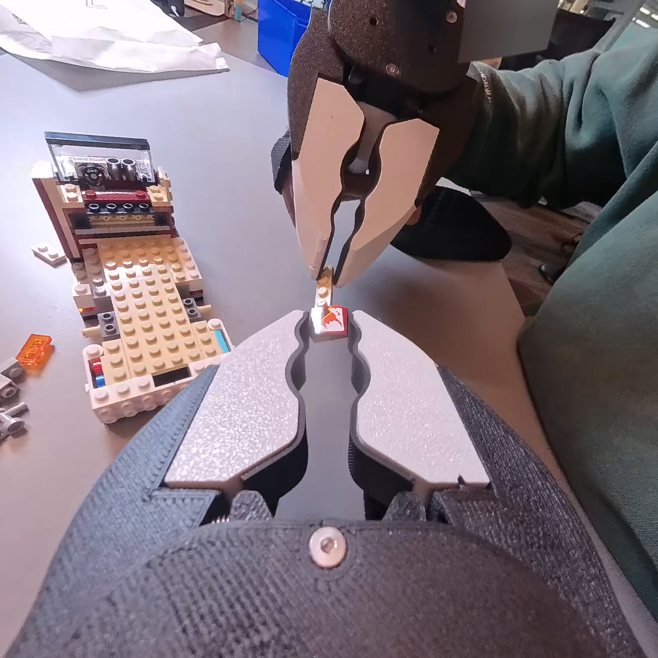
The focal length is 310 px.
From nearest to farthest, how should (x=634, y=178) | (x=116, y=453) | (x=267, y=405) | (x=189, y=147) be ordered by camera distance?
(x=267, y=405) → (x=116, y=453) → (x=634, y=178) → (x=189, y=147)

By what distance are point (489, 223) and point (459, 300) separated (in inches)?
5.87

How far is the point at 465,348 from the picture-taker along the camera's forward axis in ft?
0.830

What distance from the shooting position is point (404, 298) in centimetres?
27.0

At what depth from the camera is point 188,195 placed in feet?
0.885

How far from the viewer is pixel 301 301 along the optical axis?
0.760 feet

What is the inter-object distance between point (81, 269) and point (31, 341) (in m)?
0.052

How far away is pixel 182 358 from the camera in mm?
153

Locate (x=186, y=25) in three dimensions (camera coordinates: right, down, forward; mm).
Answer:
(-319, -679, 711)

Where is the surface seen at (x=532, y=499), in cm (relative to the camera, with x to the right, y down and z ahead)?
(4.0, 3.4, 6.0)

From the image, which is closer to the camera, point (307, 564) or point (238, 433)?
point (307, 564)

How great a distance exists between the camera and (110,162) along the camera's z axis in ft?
0.628

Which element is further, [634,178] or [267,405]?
[634,178]

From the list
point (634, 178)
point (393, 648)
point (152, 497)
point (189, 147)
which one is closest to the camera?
point (393, 648)

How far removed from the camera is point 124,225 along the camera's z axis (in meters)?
0.186

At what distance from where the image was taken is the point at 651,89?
0.241m

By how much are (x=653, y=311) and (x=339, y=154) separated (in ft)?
0.665

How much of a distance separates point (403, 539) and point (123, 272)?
7.59 inches

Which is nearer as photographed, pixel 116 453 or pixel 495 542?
pixel 495 542

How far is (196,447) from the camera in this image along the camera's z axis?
0.069m

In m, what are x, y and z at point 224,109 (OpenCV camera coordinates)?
(-0.133, -0.279, 0.401)

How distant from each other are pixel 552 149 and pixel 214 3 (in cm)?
111.8

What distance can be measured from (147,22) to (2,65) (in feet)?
0.671
